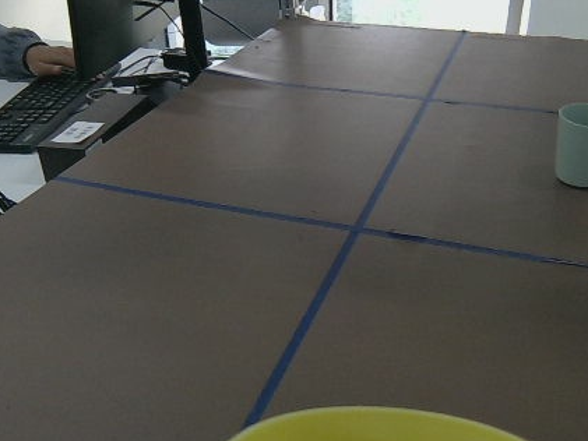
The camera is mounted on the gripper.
In camera coordinates, pixel <400, 323> has a depth of 57.6 cm.
In camera coordinates, pixel <64, 101> has a depth of 129.2 cm.
In camera coordinates, pixel <264, 113> has a depth of 98.5 cm.
In camera coordinates, pixel <102, 370> has a depth of 54.2 cm.
